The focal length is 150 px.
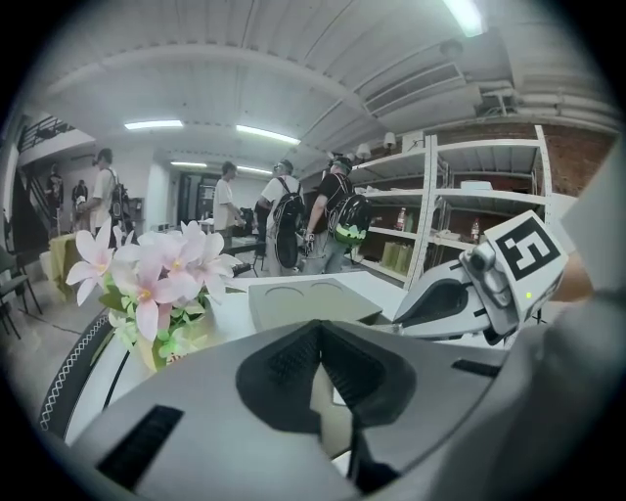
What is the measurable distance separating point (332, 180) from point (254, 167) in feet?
14.191

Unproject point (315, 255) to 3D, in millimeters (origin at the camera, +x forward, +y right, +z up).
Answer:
(1431, 5, -57)

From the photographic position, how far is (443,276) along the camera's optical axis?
0.465 ft

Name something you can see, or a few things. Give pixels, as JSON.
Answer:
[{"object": "shelves", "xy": [469, 224]}]

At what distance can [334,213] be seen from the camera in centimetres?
123.9

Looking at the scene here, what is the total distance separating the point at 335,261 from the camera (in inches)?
59.81

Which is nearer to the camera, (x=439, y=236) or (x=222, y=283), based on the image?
(x=222, y=283)

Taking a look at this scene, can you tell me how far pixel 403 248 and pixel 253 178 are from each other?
5180 millimetres

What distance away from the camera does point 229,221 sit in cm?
181.7

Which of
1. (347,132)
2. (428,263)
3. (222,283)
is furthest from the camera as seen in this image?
(347,132)

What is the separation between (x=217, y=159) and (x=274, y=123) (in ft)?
9.212

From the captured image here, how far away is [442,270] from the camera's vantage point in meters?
0.148

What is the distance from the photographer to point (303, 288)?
0.343 metres

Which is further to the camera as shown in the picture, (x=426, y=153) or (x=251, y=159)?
(x=251, y=159)

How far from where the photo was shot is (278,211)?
156.9 cm

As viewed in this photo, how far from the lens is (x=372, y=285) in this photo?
21.74 inches

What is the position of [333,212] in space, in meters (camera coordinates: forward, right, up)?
(1.253, 0.157, 0.324)

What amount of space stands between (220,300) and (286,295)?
18.3 centimetres
